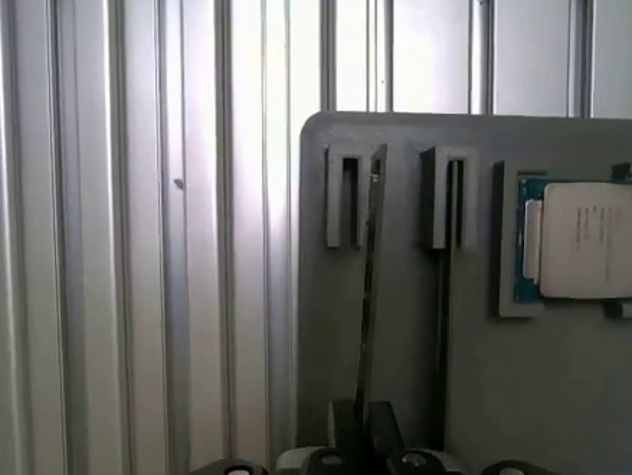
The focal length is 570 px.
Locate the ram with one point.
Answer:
[369,297]

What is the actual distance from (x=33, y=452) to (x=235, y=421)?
0.262 ft

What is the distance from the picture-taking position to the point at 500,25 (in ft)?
0.727

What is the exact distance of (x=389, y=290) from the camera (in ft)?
0.699

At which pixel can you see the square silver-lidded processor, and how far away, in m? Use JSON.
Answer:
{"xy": [588, 241], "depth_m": 0.203}

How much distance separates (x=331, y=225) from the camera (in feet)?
0.620

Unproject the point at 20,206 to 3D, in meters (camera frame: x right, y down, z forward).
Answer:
(-0.113, -0.012, 0.216)

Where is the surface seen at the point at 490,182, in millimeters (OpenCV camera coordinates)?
(65, -21, 214)

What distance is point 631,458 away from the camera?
22.0cm

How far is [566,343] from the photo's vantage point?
0.218m

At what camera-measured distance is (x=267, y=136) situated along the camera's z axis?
0.722 feet

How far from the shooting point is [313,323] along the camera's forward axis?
0.213 meters

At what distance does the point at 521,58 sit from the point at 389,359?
127mm

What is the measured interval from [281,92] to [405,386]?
0.401 ft

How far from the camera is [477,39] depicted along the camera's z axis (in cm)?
22.3
